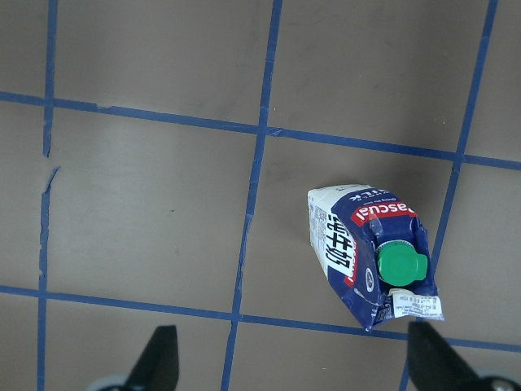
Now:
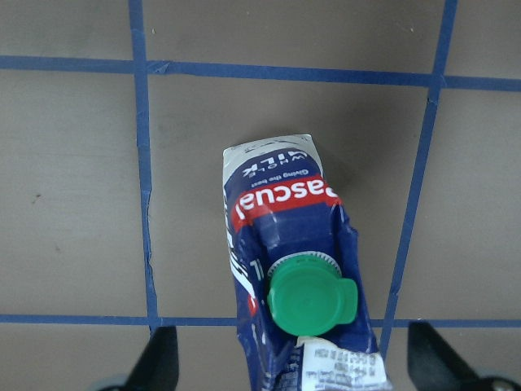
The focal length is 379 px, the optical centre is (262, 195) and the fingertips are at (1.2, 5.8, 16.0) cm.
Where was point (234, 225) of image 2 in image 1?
[357, 223]
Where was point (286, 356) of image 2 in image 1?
[383, 299]
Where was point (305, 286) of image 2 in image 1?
[399, 256]
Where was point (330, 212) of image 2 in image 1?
[411, 220]
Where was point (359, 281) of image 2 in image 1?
[428, 256]
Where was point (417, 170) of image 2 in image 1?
[442, 218]
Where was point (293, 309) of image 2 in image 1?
[391, 269]
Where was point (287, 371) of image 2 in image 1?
[383, 308]
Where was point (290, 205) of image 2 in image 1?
[388, 215]
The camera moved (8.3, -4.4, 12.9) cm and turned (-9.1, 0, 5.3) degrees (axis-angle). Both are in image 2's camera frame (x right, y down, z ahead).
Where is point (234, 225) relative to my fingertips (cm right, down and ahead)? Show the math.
In image 1: (357, 223)
Lens distortion: small
With the camera's turn undone = (357, 223) rotated by (9.1, 0, -5.3) degrees = (357, 154)
Disparity in x = 357 - 234 = 123 px
Pixels from centre = 357 - 262 = 95 px
Depth = (focal length × move right - pixels from centre × move ahead) / disparity = (379 × 8.3 - 95 × 12.9) / 123 = (3145.7 - 1225.5) / 123 = 1920.2 / 123 = 15.6 cm
Right of the camera = (x - centre x) × depth / focal length = (234 - 262) × 15.6 / 379 = -1.2 cm
Down from the camera = (y - centre y) × depth / focal length = (225 - 195) × 15.6 / 379 = 1.2 cm
Offset = (right, down, depth) - fingertips = (-1.2, 1.2, 15.6) - (1.2, 5.8, 16.0) = (-2.4, -4.6, -0.4) cm
Would closing now pinch that exact spot? no
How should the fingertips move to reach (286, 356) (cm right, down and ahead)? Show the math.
In image 1: (383, 299)
Lens distortion: small
With the camera's turn undone = (383, 299) rotated by (9.1, 0, -5.3) degrees = (386, 225)
Disparity in y = 225 - 356 = -131 px
Pixels from centre = 225 - 195 = 30 px
Depth = (focal length × move down - pixels from centre × move ahead) / disparity = (379 × (-4.4) - 30 × 12.9) / (-131) = (-1667.6 - 387) / (-131) = -2054.6 / (-131) = 15.7 cm
Right of the camera = (x - centre x) × depth / focal length = (286 - 262) × 15.7 / 379 = 1.0 cm
Down from the camera = (y - centre y) × depth / focal length = (356 - 195) × 15.7 / 379 = 6.7 cm
Offset = (right, down, depth) - fingertips = (1.0, 6.7, 15.7) - (1.2, 5.8, 16.0) = (-0.2, 0.9, -0.3) cm
Would closing now pinch that exact spot? yes
